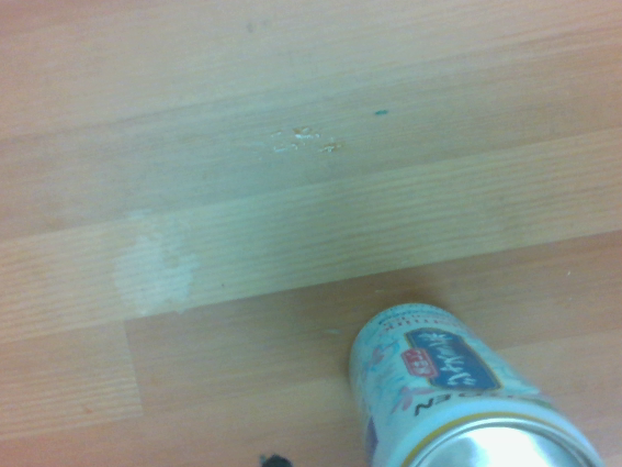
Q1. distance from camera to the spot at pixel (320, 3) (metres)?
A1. About 0.286 m

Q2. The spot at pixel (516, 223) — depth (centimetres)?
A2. About 29.1 cm

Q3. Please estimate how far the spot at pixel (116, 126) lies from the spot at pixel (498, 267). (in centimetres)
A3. About 17.7 cm

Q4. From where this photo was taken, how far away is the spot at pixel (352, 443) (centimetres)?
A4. About 29.9 cm

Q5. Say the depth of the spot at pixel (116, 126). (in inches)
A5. About 11.4 in

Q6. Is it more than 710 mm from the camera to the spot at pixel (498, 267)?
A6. No

